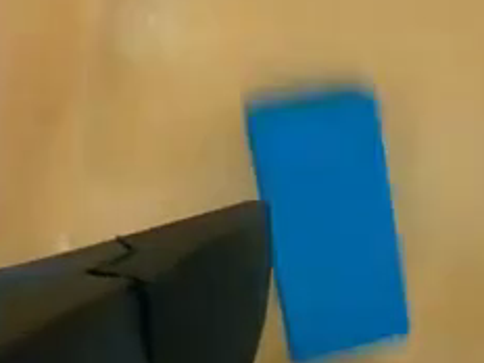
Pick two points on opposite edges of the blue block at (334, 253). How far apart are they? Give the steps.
Actual size: about 6.7 cm
Opposite edges: (307, 90), (351, 353)
Apparent size = sqrt((351 - 307)^2 + (353 - 90)^2) = 267 px
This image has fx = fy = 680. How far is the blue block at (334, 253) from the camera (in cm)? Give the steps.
Distance from the camera = focal length * actual size / apparent size = 680 * 6.7 / 267 = 17.1 cm
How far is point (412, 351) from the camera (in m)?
0.200
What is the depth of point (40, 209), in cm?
17.7
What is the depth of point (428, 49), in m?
0.192
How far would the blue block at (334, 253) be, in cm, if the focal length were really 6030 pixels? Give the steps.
Distance from the camera = focal length * actual size / apparent size = 6030 * 6.7 / 267 = 151.3 cm
